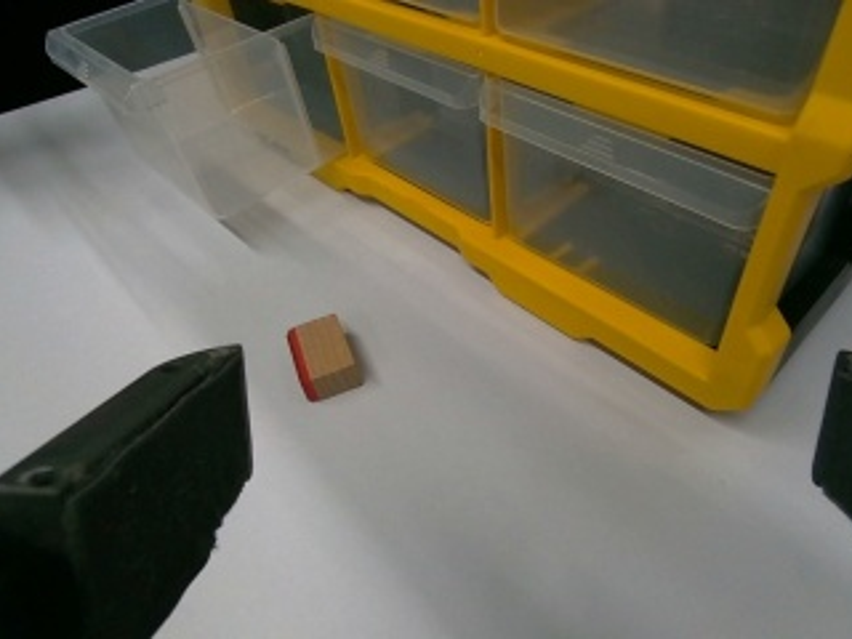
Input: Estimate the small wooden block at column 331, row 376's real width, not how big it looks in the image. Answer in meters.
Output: 0.024 metres
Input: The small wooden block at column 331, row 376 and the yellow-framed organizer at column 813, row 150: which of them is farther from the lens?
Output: the small wooden block
